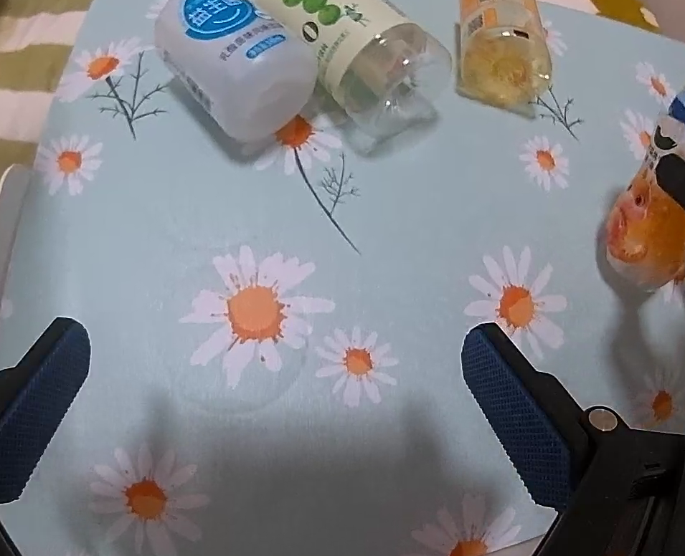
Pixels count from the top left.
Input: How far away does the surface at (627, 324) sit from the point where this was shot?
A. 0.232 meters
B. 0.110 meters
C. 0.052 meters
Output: A.
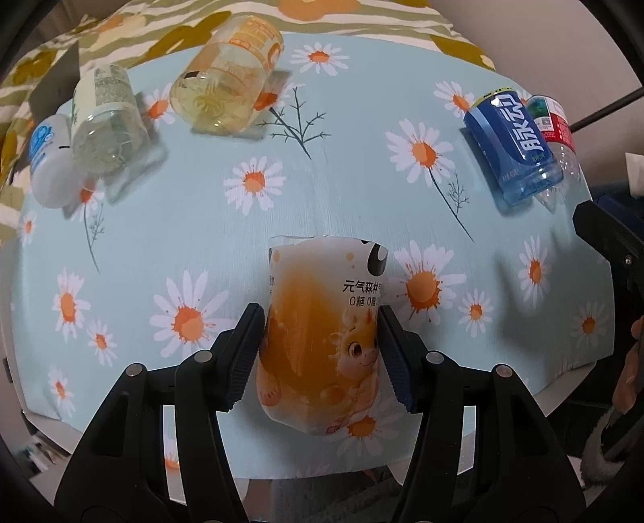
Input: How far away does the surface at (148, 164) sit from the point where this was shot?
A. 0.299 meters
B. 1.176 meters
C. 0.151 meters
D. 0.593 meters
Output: C.
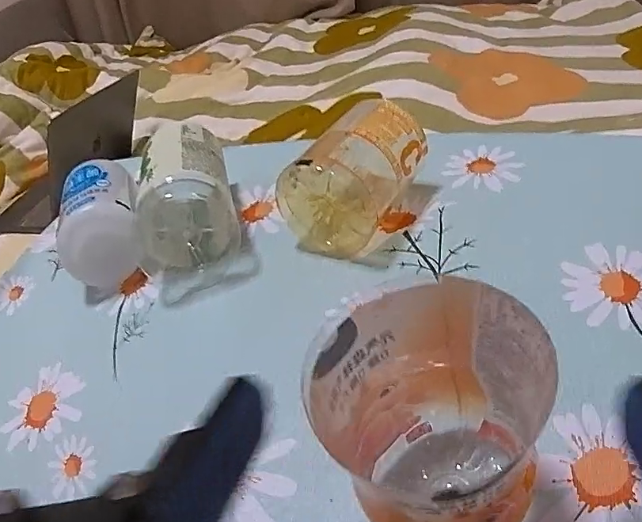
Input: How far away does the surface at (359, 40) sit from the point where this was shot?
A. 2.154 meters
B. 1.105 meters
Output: B.
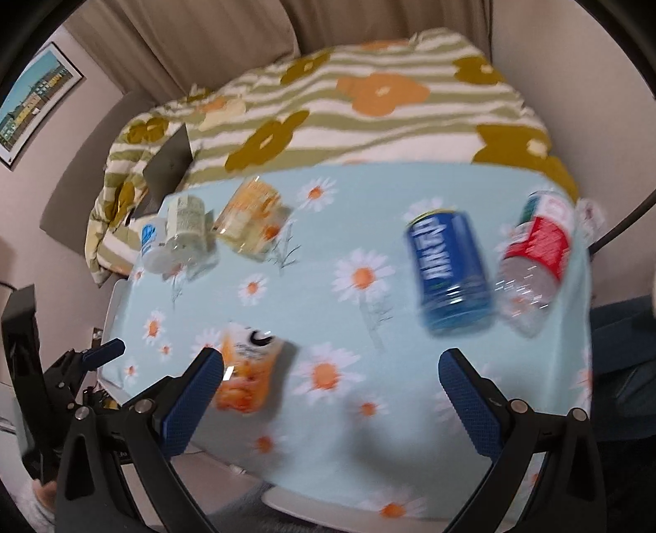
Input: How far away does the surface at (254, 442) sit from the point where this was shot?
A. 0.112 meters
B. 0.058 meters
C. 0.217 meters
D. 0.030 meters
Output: C.
